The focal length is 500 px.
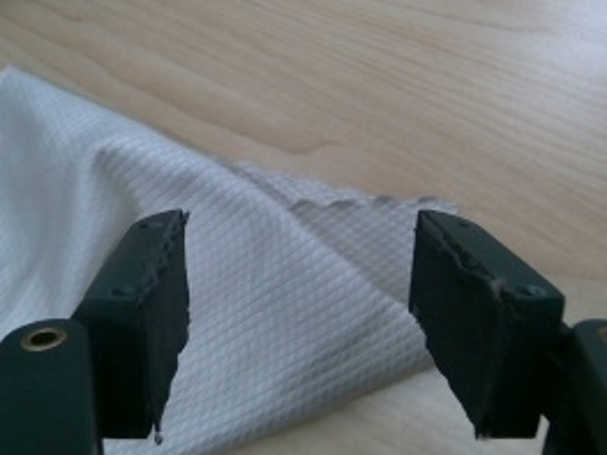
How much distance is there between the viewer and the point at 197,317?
0.156m

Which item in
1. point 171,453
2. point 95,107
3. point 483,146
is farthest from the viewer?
point 483,146

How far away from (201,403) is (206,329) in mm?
22

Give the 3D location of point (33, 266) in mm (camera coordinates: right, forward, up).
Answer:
(-91, 162, -13)

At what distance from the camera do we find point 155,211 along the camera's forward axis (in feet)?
0.529

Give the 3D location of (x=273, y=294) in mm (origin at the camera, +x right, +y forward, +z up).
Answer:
(-9, 151, -20)

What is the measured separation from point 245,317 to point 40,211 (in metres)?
0.079

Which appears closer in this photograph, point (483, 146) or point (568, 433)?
point (568, 433)

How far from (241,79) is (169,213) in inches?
4.72

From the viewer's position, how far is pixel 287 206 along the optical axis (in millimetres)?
181

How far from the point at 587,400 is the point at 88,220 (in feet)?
0.443

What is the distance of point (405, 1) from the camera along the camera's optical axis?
0.751 feet

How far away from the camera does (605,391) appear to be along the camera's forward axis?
6.3 centimetres

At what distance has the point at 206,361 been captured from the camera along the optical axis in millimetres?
152

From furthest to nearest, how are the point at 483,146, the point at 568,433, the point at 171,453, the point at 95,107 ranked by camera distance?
1. the point at 483,146
2. the point at 95,107
3. the point at 171,453
4. the point at 568,433

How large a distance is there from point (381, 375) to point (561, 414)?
7.7 cm

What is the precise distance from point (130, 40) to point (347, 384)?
175 millimetres

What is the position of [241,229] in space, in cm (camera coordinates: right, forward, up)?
(-2.0, 15.6, -0.1)

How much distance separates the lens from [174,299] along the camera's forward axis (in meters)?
0.090

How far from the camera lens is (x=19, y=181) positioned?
175mm

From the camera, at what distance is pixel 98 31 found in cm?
22.2

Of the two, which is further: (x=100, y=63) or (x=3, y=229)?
(x=100, y=63)
